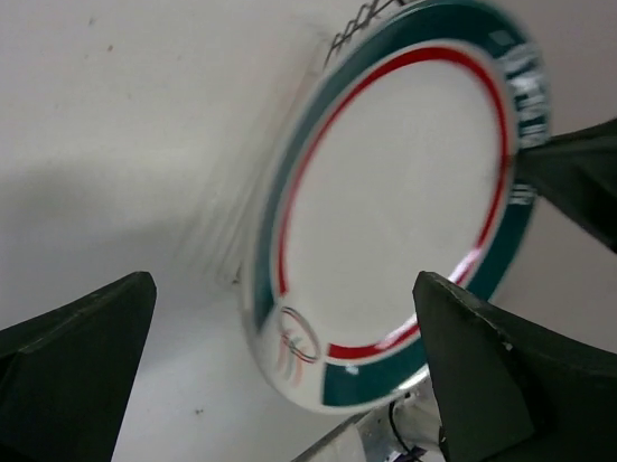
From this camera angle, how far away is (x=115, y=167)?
15.66 inches

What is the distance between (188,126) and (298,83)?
6.83 inches

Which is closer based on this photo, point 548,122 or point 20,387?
point 20,387

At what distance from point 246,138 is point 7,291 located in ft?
0.918

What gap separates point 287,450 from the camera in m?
0.515

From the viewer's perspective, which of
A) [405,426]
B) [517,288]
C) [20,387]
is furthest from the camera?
[517,288]

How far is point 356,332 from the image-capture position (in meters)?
0.224

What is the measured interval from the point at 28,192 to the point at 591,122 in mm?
731

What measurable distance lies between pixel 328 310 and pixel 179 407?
29.4 cm

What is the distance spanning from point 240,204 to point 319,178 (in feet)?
1.047

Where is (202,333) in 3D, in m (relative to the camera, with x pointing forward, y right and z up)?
(0.449, -0.110, -0.106)

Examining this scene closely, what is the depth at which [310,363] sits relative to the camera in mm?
201

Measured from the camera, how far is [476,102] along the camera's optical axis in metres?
0.215

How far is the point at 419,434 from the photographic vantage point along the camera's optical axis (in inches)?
23.66

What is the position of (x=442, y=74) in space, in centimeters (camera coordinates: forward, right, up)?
(19.6, 6.0, 7.0)

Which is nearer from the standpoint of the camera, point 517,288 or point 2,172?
point 2,172

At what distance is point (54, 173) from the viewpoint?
357 mm

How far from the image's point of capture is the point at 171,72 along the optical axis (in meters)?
0.442

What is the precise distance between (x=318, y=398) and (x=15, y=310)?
0.904 ft

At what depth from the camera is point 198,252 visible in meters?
0.451

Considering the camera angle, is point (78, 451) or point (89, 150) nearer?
point (78, 451)

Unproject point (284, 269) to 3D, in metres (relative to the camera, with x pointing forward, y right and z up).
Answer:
(0.179, -0.010, -0.016)

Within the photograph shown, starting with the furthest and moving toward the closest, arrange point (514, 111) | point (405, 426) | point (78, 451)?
1. point (405, 426)
2. point (514, 111)
3. point (78, 451)
